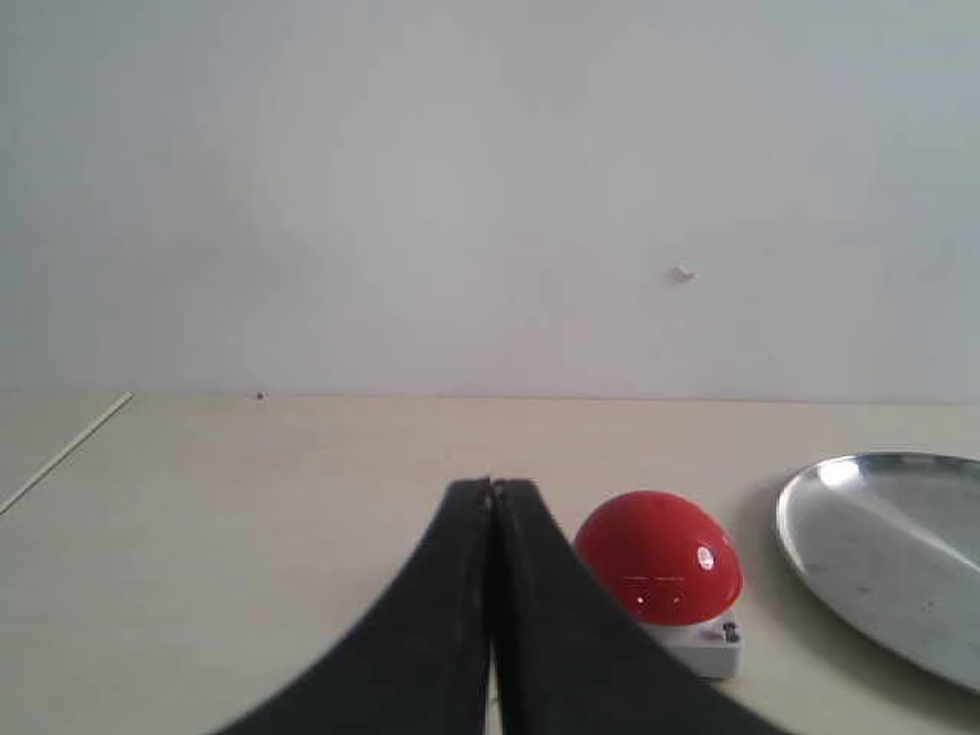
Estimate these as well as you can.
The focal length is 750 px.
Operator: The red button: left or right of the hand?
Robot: The side of the gripper that the red button is on is the right.
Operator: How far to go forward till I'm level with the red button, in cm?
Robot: The remaining forward travel before the fingers are even with the red button is 22.9 cm.
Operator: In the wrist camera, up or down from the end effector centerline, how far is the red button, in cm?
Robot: In the eye-in-hand camera, the up/down gap between the gripper's aim and the red button is 17.6 cm down.
